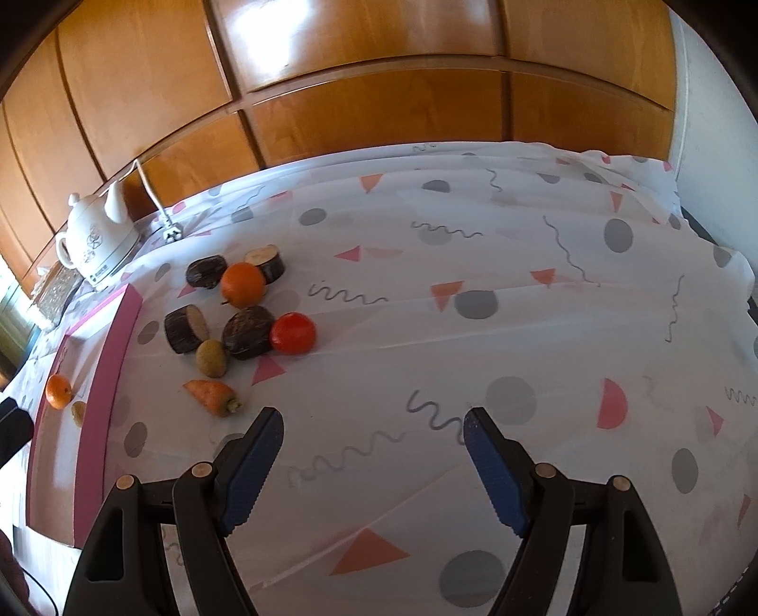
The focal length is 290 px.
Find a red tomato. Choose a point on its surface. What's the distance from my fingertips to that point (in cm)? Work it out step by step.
Where the fingertips would meet: pixel (374, 410), depth ≈ 12.9 cm
Red tomato: pixel (293, 332), depth ≈ 18.3 cm
Forward = object depth - fingertip depth = 18.3 - 12.9 = 5.4 cm
Right of the fingertips ≈ -5.2 cm
Down from the fingertips ≈ -3.5 cm
Total distance = √(forward² + right² + down²) = √(5.4² + (-5.2)² + (-3.5)²) = 8.3 cm
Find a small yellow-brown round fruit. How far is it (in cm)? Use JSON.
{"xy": [212, 354], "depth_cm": 18.2}
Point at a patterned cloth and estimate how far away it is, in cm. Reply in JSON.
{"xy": [545, 287], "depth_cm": 19.1}
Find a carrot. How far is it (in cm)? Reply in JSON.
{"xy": [217, 396], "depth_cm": 16.0}
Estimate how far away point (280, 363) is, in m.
0.191
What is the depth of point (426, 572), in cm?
9.8
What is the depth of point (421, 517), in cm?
11.7
